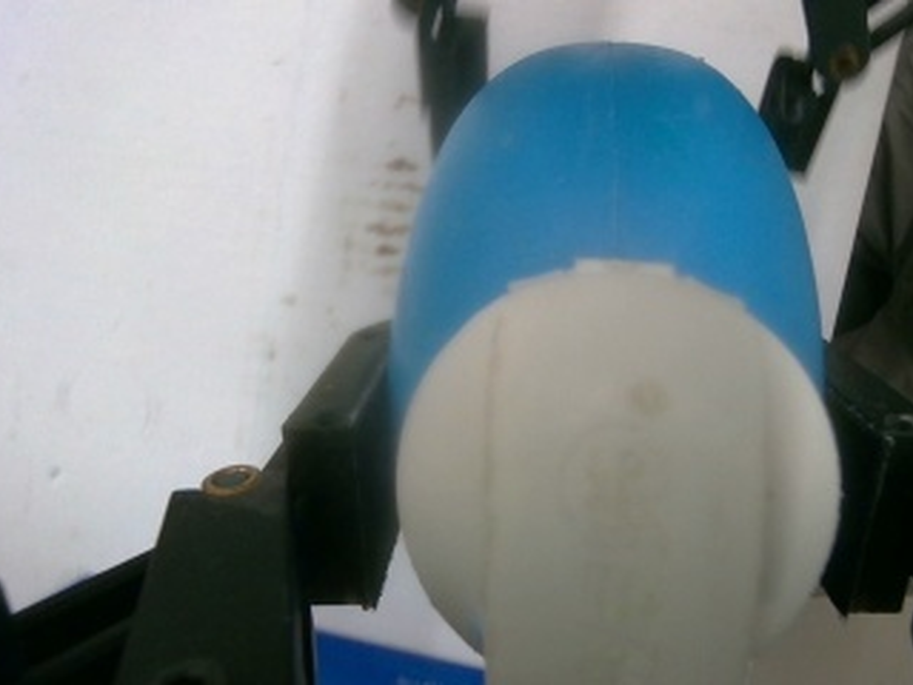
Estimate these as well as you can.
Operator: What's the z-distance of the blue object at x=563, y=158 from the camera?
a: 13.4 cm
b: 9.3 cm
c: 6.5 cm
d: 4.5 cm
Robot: b
